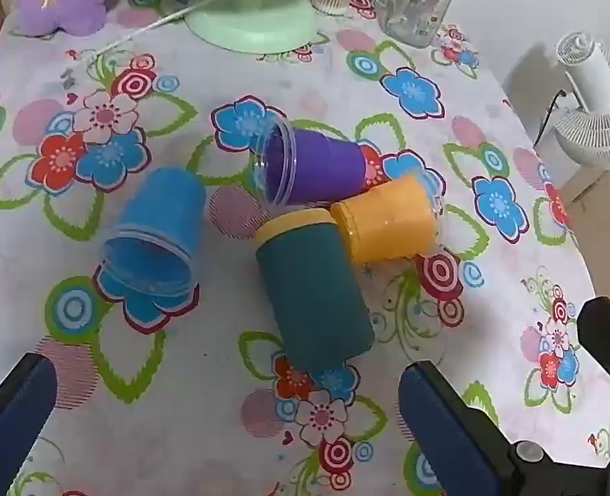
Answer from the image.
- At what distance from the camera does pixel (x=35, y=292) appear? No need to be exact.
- ~11 in
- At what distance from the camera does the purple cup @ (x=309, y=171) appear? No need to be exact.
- ~13 in
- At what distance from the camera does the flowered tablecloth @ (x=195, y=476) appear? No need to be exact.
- ~10 in
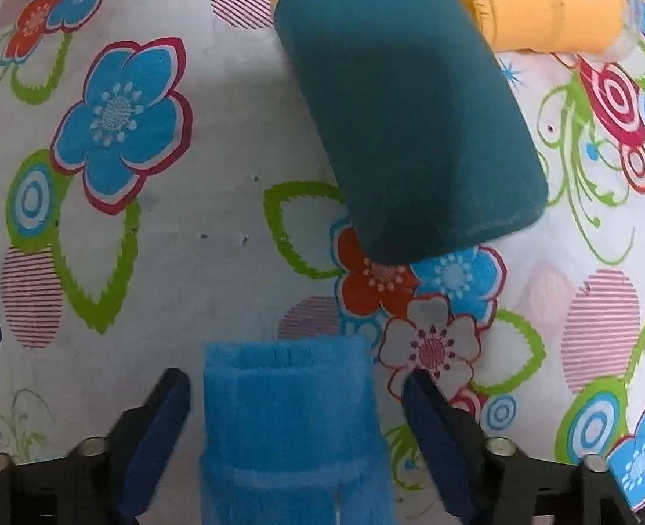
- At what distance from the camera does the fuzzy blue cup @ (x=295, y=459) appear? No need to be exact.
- ~3 in
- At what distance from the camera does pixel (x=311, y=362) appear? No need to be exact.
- ~3 in
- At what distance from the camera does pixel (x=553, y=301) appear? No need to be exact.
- ~5 in
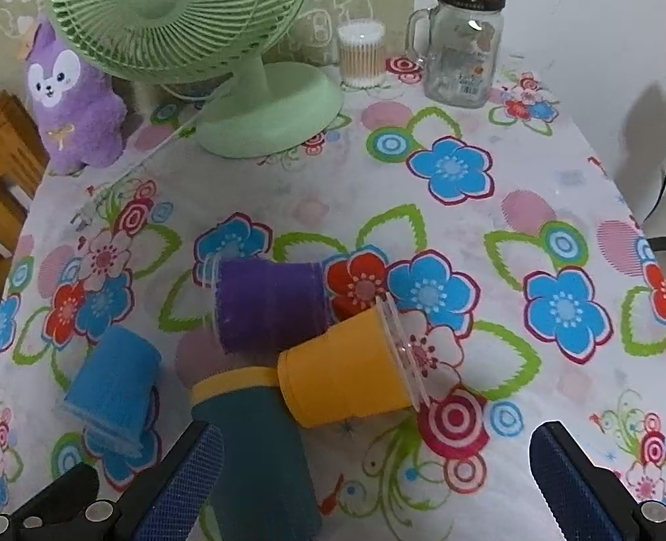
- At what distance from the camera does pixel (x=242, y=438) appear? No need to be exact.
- ~9 in
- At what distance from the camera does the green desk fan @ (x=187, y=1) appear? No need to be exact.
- ~9 in
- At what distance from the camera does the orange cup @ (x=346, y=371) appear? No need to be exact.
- ~9 in
